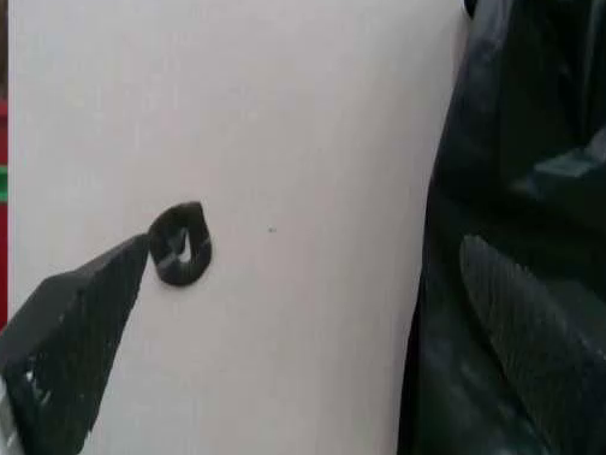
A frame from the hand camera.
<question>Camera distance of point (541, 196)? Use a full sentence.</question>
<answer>From where the picture was taken, point (541, 196) is about 31.5 centimeters away.</answer>
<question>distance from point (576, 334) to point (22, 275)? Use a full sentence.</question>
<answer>The straight-line distance between point (576, 334) and point (22, 275) is 46.2 centimeters.</answer>
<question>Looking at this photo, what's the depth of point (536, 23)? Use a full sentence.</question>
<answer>The estimated depth of point (536, 23) from the camera is 31.1 centimeters.</answer>
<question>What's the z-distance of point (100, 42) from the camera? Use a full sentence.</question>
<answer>In camera coordinates, point (100, 42) has a depth of 37.2 centimeters.</answer>
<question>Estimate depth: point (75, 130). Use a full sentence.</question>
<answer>Point (75, 130) is at a depth of 37.6 centimeters.</answer>
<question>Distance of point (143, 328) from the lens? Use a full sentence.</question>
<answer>The estimated depth of point (143, 328) from the camera is 39.1 centimeters.</answer>
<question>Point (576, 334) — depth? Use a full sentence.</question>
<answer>In this image, the depth of point (576, 334) is roughly 8.1 centimeters.</answer>
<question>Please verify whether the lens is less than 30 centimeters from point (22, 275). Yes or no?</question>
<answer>No</answer>
